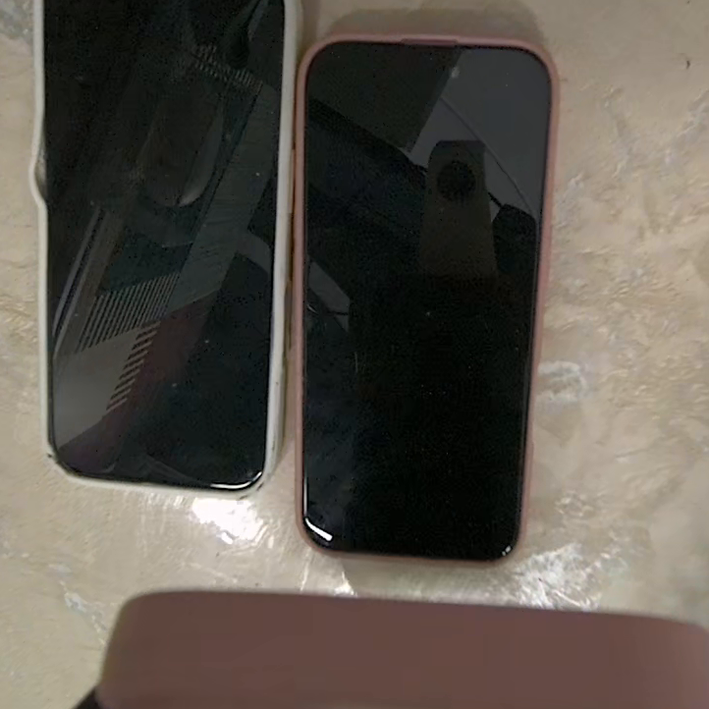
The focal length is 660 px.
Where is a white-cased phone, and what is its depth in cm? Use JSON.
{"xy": [162, 216], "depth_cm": 19.4}
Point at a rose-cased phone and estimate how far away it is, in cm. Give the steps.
Pixel: (421, 297)
Edges: (407, 557), (432, 41)
Size in pixels = √((432 − 407)² + (557 − 41)²) = 517 px
Actual size ≈ 14.4 cm
Distance = focal length × actual size ÷ size in pixels = 660 × 14.4 ÷ 517 = 18.4 cm
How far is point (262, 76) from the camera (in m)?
0.185
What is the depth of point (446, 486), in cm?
20.4
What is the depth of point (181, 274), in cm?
19.6
